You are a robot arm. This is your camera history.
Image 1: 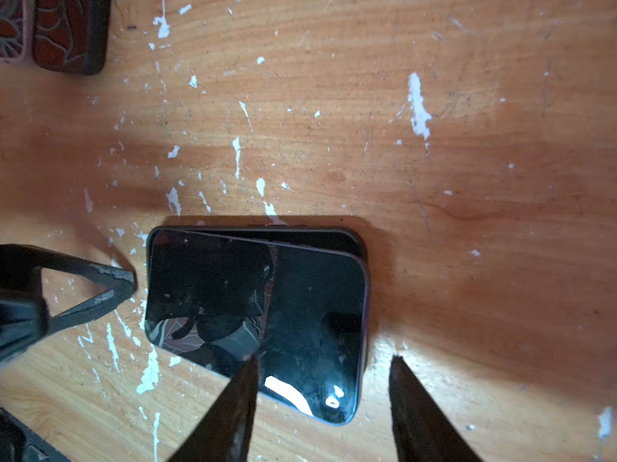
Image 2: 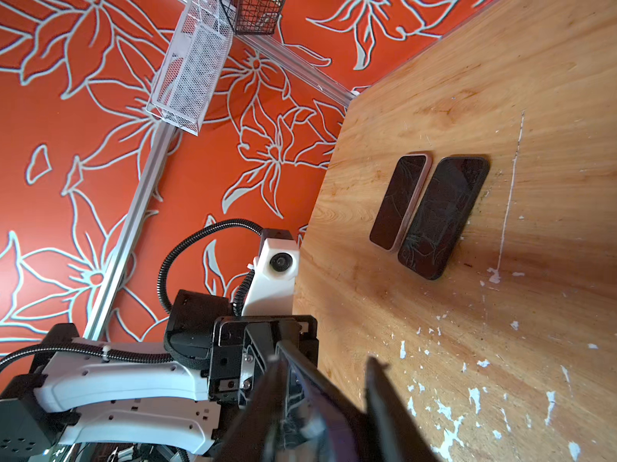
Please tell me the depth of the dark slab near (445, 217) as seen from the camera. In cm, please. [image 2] Roughly 31.4 centimeters.
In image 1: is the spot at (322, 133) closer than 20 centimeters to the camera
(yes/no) yes
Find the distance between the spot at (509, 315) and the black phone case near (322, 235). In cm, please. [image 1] Roughly 8.7 centimeters in a straight line.
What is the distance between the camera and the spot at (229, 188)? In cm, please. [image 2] Its depth is about 73.9 centimeters.
